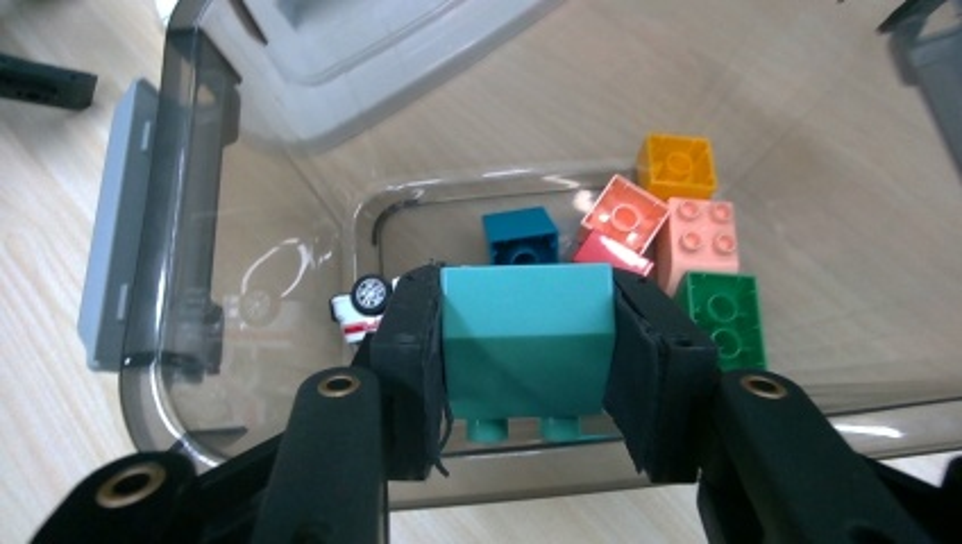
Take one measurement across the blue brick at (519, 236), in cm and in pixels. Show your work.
Physical span ~ 3.2 cm
Endpoints: (487, 239), (557, 233)
Span in the image = sqrt((557 - 487)**2 + (239 - 233)**2) = 70 px
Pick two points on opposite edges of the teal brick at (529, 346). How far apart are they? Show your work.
Physical span ~ 2.8 cm
Endpoints: (527, 266), (531, 416)
Span in the image = sqrt((531 - 527)**2 + (416 - 266)**2) = 150 px
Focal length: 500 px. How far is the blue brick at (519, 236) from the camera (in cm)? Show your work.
Depth = focal length * physical span / span in the image = 500 * 3.2 / 70 = 22.9 cm
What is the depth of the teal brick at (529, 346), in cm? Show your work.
Depth = focal length * physical span / span in the image = 500 * 2.8 / 150 = 9.3 cm
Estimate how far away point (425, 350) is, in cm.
7.4
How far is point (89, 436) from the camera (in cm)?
22.6
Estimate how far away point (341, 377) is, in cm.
7.1
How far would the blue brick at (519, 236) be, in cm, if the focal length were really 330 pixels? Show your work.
Depth = focal length * physical span / span in the image = 330 * 3.2 / 70 = 15.1 cm
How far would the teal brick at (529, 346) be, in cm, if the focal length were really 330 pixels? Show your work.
Depth = focal length * physical span / span in the image = 330 * 2.8 / 150 = 6.2 cm
